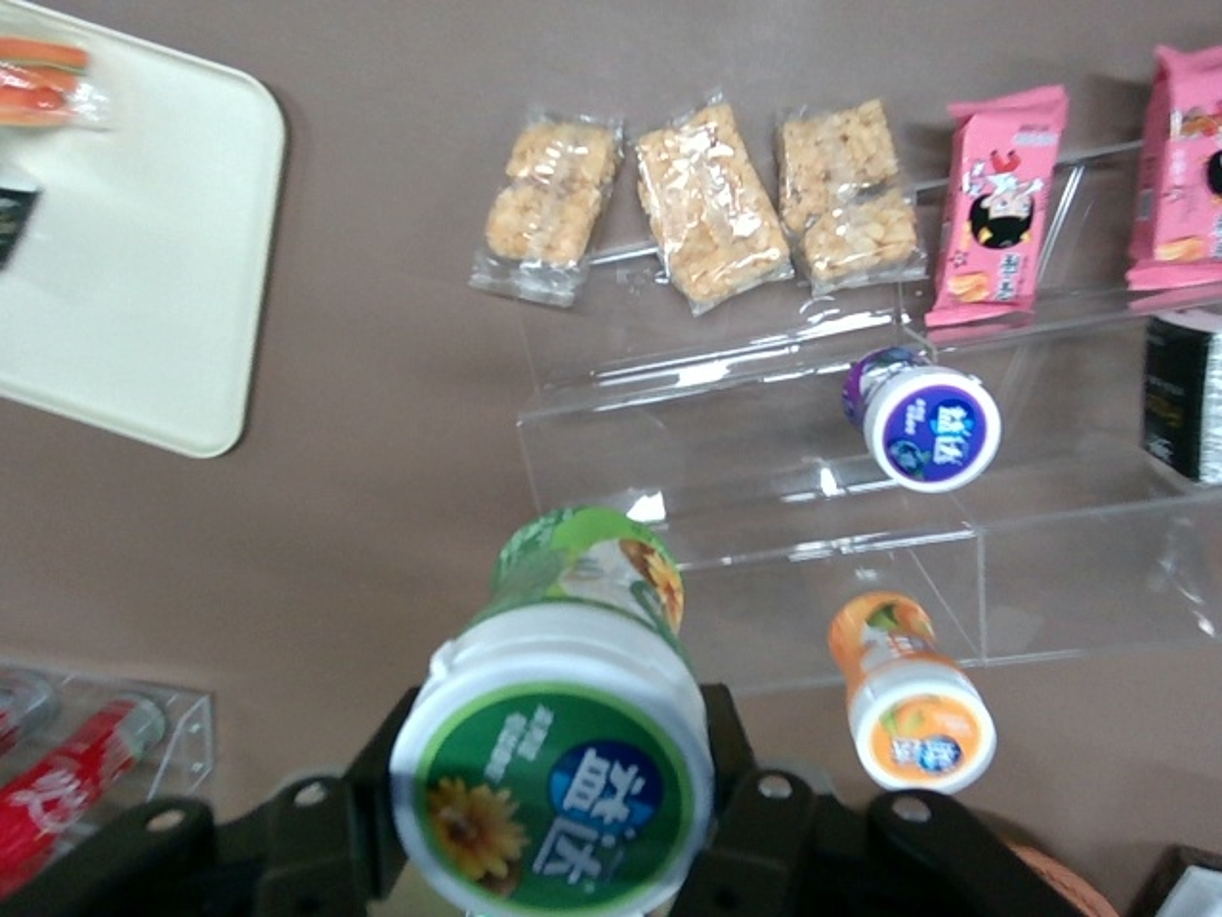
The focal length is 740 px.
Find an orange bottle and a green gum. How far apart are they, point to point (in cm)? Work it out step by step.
Orange bottle: pixel (913, 698), depth ≈ 29.3 cm
Green gum: pixel (554, 763), depth ≈ 11.8 cm
Offset across the image ≈ 13.6 cm
Depth offset = 29.3 - 11.8 = 17.5 cm
Straight-line distance = √(offset across the image² + depth offset²) = √(13.6² + 17.5²) = 22.2 cm
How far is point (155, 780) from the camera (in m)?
0.632
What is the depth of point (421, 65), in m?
0.458
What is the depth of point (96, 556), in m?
0.584
